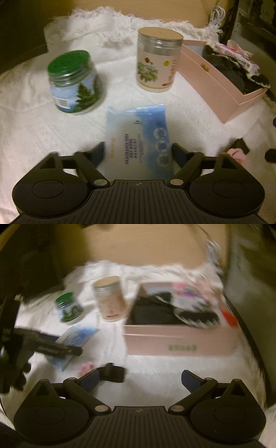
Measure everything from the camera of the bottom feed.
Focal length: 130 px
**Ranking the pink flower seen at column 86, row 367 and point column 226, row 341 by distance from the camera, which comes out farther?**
pink flower seen at column 86, row 367

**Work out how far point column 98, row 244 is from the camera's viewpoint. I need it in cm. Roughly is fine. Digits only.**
37

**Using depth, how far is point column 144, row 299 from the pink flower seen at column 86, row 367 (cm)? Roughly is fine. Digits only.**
17

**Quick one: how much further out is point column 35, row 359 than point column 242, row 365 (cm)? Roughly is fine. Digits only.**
8

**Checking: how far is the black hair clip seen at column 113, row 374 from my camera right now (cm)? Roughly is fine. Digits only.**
21

